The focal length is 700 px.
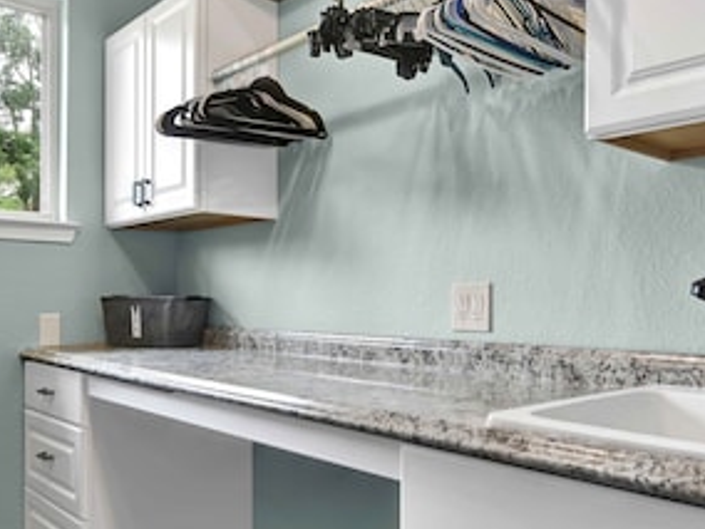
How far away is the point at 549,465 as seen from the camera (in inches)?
32.5

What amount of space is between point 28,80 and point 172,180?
86 centimetres

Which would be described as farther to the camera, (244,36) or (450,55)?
(244,36)

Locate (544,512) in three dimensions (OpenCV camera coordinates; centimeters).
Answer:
(24, 31, 85)

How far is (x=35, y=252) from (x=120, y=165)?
17.8 inches

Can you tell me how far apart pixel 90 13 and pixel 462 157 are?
5.80 ft

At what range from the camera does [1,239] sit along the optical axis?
2.56 m

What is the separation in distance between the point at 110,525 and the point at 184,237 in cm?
125

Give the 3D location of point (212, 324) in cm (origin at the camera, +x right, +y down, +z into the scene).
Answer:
(-55, 24, 274)

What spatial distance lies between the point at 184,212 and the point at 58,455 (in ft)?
2.96

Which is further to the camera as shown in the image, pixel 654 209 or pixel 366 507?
pixel 366 507

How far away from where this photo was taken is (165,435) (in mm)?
2247

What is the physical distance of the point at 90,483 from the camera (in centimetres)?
209

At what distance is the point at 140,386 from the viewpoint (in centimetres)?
183

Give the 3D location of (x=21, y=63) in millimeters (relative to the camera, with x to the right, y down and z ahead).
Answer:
(-1266, -755, 2761)

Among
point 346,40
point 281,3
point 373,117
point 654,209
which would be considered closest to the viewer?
point 654,209

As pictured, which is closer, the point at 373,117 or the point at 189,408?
the point at 189,408

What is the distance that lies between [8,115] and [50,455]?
1.30 metres

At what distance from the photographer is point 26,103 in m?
2.76

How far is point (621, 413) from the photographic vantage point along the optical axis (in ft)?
3.87

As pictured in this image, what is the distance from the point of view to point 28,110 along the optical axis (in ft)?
9.06

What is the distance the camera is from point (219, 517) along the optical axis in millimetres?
2385

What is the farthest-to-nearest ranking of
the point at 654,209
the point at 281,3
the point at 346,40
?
the point at 281,3 > the point at 346,40 > the point at 654,209
